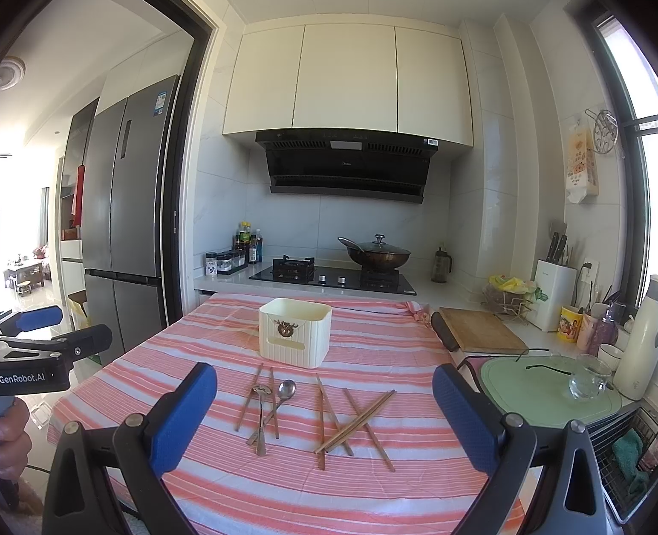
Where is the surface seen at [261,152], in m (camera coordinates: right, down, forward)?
(-0.430, -0.746, 1.532)

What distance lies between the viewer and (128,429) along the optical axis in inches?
2.11

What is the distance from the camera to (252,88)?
1.101 meters

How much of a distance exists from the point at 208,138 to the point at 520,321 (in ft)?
5.088

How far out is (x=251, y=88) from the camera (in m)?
1.100

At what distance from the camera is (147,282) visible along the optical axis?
1.071 m

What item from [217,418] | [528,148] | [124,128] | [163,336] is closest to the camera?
[217,418]

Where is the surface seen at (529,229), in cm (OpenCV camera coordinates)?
(82.5, -17.2, 84.0)

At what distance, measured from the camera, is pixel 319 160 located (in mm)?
1321

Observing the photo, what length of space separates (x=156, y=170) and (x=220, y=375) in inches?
39.73

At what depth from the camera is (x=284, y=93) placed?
1.090 meters

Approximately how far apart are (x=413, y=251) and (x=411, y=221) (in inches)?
7.12

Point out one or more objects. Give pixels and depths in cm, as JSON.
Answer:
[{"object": "black gas hob", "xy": [333, 279], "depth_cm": 123.6}, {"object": "lidded dark wok", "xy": [377, 256], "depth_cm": 115.1}]

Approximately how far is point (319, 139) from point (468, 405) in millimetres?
1260

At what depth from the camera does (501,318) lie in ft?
2.617

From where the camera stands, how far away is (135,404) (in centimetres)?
35.1

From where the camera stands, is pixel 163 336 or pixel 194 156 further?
pixel 194 156
